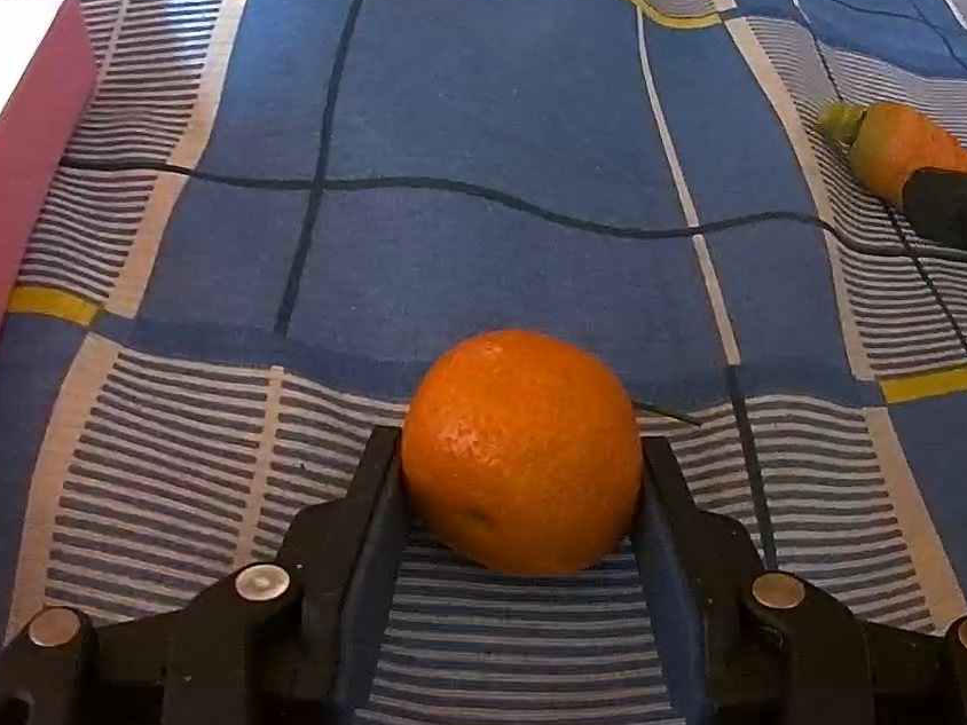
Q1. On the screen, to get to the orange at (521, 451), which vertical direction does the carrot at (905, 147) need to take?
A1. down

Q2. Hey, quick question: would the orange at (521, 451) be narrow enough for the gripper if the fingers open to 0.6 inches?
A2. no

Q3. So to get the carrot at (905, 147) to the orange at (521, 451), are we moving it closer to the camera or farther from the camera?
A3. closer

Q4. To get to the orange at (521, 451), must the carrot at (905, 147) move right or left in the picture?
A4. left

